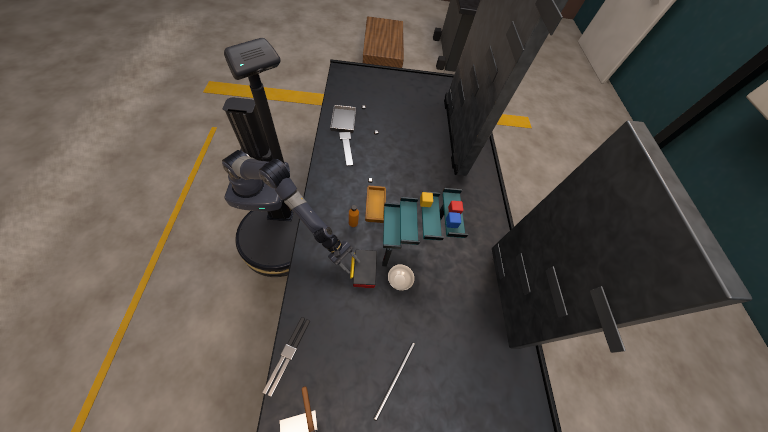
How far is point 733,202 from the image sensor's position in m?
2.722

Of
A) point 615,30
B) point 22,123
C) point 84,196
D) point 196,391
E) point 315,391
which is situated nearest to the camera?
point 315,391

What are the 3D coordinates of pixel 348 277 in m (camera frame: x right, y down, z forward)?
(-0.178, 0.309, 1.453)

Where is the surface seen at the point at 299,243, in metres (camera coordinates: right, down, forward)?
(-0.443, 0.144, 1.514)

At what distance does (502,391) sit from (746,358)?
2.692 meters

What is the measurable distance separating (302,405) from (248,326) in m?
1.098

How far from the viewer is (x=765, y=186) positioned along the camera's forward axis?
2515 millimetres

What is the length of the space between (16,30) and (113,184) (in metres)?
2.806

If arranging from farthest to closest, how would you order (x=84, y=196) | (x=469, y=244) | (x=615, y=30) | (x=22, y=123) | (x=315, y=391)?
1. (x=615, y=30)
2. (x=22, y=123)
3. (x=84, y=196)
4. (x=469, y=244)
5. (x=315, y=391)

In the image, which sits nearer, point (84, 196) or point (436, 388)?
point (436, 388)

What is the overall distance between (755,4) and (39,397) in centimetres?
636.7

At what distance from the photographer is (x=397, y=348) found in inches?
51.70

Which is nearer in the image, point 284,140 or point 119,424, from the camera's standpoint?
point 119,424

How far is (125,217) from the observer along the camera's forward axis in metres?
2.363

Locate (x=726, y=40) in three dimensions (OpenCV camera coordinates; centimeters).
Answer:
(340.6, -174.5, 287.4)

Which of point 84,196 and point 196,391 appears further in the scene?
point 84,196

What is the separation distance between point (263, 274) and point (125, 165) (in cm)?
174.6

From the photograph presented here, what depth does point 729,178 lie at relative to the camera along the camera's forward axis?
276.6 centimetres

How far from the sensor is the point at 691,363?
7.498 feet

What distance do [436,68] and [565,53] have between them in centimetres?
227.4

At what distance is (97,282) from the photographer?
6.869ft

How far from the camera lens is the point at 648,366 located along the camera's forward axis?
2236 mm

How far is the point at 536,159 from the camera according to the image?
10.639 feet
